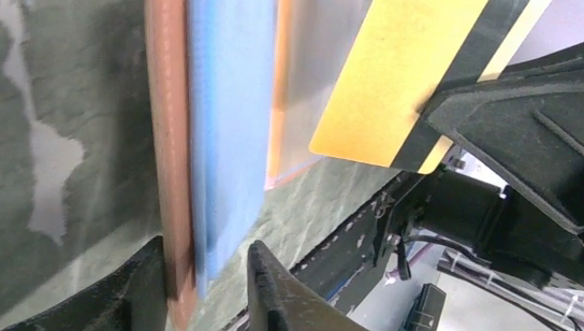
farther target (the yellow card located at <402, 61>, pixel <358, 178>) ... Pixel <358, 178>
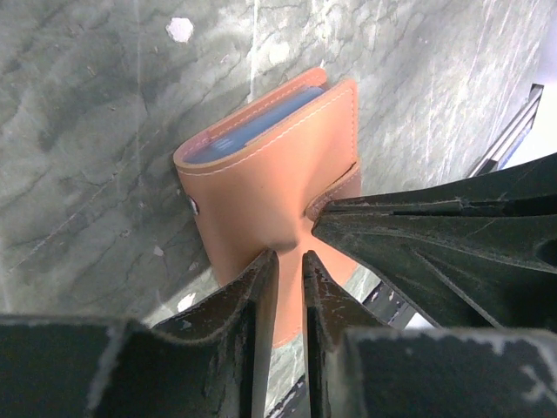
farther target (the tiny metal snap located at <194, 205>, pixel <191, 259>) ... Pixel <191, 259>
